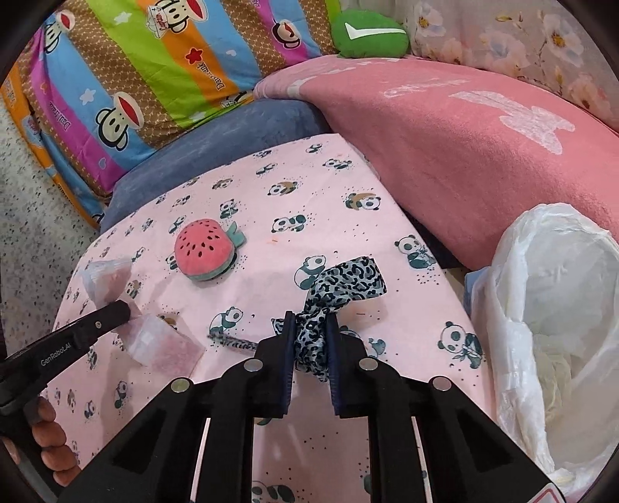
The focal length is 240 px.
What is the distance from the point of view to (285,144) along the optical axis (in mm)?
378

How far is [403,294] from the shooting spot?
15.9 centimetres

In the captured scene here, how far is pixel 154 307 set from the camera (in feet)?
0.692

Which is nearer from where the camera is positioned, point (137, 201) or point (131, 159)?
point (137, 201)

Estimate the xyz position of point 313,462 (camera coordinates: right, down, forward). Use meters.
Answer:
(0.001, 0.118, 0.103)

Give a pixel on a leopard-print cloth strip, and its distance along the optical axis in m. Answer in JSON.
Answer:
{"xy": [344, 282], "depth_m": 0.125}

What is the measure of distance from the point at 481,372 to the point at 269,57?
3.657 feet

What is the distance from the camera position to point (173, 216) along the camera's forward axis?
31.6 centimetres

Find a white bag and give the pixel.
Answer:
[557,309]

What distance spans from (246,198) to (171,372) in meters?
0.216

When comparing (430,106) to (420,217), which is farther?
(420,217)

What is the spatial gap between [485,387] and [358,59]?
1090 mm

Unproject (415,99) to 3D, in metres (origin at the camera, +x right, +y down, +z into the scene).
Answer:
(0.171, -0.264, 0.300)

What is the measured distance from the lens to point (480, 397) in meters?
0.099

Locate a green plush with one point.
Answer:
(369, 33)

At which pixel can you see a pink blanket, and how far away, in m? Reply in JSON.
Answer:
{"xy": [464, 128], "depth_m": 0.238}

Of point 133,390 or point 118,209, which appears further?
point 118,209

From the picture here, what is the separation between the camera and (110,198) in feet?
2.324

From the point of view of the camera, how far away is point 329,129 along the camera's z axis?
0.640 m

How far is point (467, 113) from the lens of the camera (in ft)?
0.777

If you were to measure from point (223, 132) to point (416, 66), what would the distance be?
2.127ft
